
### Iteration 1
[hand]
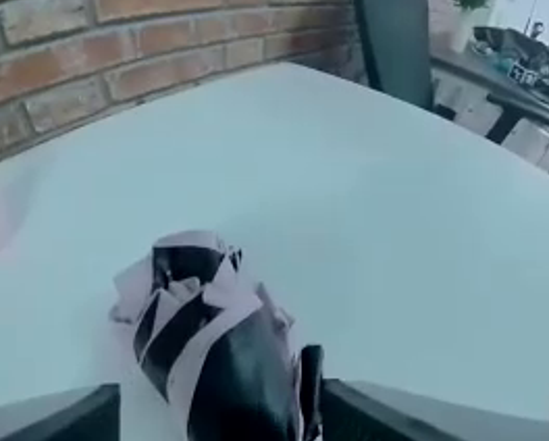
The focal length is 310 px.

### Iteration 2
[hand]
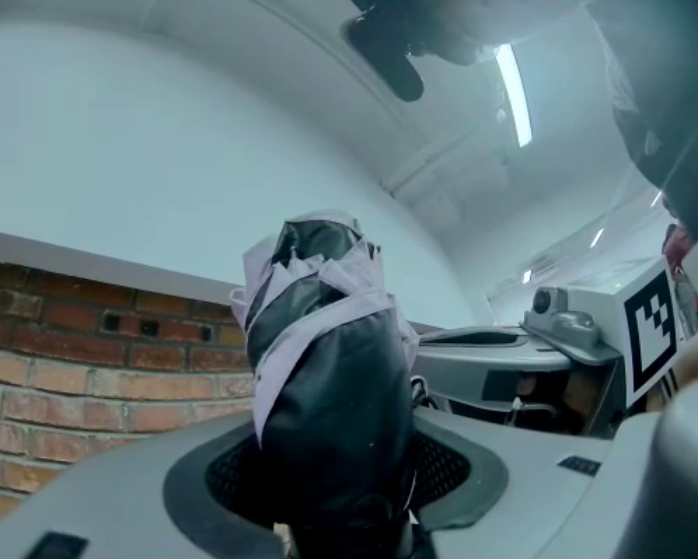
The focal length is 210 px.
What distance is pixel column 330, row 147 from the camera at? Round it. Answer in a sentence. The z-distance from the camera to pixel column 330, row 147 is 136 cm.
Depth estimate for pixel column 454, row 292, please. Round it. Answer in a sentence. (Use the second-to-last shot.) Measured from the camera, pixel column 454, row 292 is 27 cm away.
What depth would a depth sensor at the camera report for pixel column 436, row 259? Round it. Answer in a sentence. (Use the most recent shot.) Measured from the camera, pixel column 436, row 259 is 217 cm away.
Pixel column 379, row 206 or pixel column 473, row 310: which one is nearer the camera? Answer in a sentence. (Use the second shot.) Comparing pixel column 379, row 206 with pixel column 473, row 310, the nearer to the camera is pixel column 379, row 206.
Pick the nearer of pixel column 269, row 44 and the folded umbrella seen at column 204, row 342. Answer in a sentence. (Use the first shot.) Between the folded umbrella seen at column 204, row 342 and pixel column 269, row 44, the nearer to the camera turns out to be the folded umbrella seen at column 204, row 342.
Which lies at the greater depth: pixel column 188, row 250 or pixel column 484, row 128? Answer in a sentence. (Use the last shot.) Depth comparison of pixel column 188, row 250 and pixel column 484, row 128: the farther is pixel column 484, row 128.
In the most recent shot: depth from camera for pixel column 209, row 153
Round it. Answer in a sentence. The scene depth at pixel column 209, row 153 is 48 cm.
